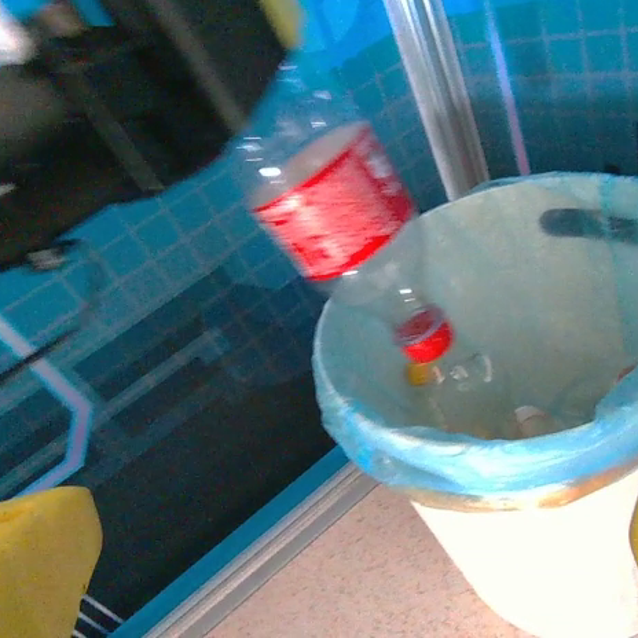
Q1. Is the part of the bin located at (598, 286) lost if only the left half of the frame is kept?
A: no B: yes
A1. B: yes

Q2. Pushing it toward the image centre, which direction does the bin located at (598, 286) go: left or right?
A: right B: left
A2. B: left

